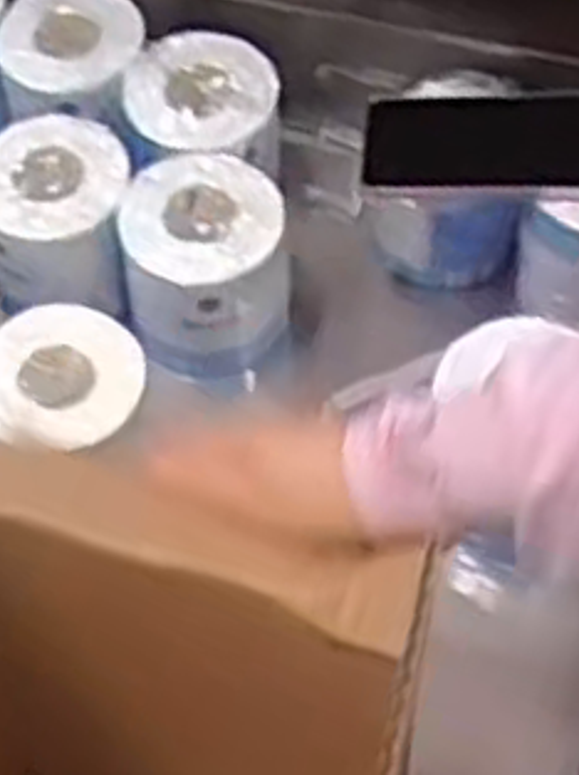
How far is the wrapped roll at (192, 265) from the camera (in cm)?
96.9
